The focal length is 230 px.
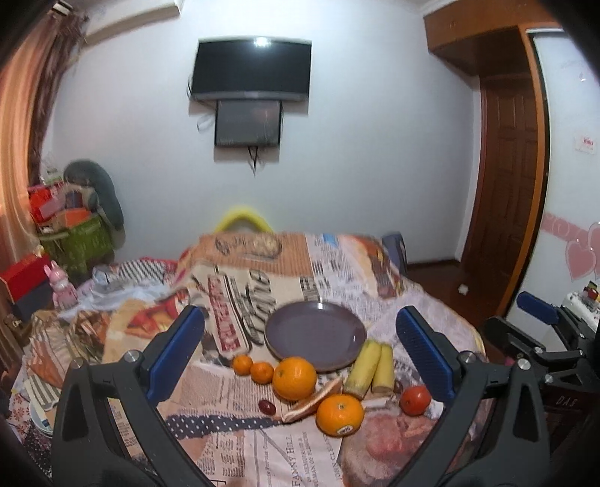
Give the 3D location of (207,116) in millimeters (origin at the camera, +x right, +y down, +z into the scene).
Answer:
(-577, -777, 1191)

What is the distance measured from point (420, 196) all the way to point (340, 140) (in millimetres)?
838

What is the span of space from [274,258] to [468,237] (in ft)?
6.938

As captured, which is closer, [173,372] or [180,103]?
[173,372]

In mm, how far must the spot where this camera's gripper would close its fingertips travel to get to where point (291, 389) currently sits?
213

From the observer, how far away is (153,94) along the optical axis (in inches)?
40.73

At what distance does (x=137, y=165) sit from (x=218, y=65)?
820 millimetres

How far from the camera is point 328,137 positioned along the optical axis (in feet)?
4.606

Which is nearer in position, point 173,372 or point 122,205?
point 173,372

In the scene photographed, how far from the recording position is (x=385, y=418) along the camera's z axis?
9.50 inches

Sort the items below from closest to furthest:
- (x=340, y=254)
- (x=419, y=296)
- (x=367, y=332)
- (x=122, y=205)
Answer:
(x=367, y=332) < (x=419, y=296) < (x=340, y=254) < (x=122, y=205)

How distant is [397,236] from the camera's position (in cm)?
157.6

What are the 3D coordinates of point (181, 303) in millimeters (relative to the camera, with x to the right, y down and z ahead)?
(-247, 128, 420)

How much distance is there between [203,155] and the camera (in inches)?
50.21

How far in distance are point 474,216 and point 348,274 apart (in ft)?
6.391

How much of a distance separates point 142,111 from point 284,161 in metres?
1.045

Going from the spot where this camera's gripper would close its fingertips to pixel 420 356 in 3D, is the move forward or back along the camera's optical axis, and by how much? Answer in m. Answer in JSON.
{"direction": "back", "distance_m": 0.048}

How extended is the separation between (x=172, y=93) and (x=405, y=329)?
1.634m

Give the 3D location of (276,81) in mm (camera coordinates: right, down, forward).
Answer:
(-148, -965, 1142)

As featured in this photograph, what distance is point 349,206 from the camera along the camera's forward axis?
1.612 m

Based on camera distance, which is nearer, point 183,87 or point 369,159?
point 183,87

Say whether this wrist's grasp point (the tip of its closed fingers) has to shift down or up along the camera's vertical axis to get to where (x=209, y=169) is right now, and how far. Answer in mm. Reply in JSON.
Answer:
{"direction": "up", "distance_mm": 488}

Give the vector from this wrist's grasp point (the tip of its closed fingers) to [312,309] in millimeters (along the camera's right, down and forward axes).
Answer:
(26, 113, 356)

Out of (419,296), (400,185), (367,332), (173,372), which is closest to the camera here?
(173,372)

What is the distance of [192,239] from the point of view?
4.735ft

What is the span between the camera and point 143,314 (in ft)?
1.158

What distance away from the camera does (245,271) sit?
626 mm
